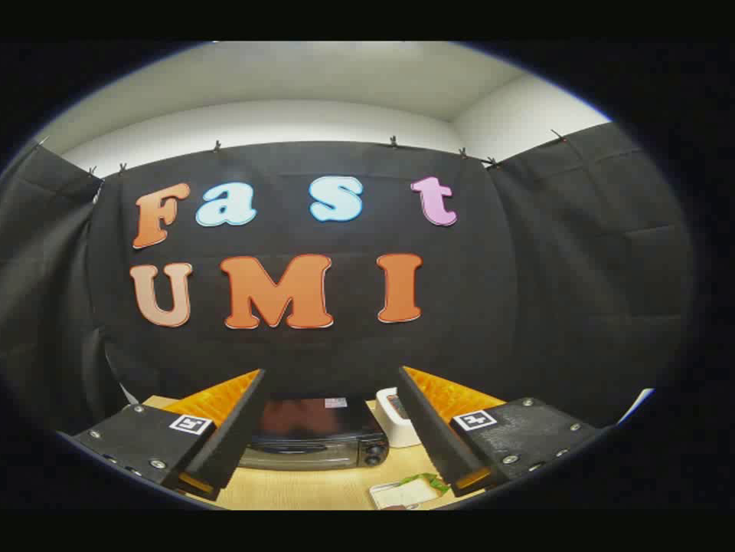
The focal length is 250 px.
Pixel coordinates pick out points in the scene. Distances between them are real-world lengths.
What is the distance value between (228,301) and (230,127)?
5.677ft

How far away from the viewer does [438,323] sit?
101.0 centimetres

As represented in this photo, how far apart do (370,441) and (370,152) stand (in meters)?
1.24

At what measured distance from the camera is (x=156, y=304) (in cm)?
75.4

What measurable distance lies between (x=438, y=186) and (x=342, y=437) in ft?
3.92

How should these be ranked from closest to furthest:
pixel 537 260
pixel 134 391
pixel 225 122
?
pixel 134 391 < pixel 537 260 < pixel 225 122

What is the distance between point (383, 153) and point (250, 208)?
0.68 meters

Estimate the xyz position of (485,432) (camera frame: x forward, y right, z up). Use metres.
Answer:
(0.068, 0.047, -0.065)

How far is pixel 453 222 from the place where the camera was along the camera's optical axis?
3.647 ft

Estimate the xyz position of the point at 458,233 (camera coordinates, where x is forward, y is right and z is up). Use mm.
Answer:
(1104, 431, 227)

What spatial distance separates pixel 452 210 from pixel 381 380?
3.031 feet

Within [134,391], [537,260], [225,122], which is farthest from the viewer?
[225,122]

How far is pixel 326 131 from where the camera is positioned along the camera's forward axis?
1706mm

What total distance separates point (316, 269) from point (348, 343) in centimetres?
34.1

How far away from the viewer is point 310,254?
928 millimetres

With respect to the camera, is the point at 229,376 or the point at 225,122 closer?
the point at 229,376

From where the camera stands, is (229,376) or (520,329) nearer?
(229,376)

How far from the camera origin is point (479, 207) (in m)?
1.17

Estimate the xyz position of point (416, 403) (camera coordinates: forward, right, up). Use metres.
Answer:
(0.112, 0.028, -0.074)

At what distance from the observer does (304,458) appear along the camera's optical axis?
38.2 centimetres

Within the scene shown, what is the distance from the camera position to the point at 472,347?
1039 mm

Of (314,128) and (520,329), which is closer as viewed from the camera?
(520,329)

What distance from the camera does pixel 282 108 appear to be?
63.80 inches
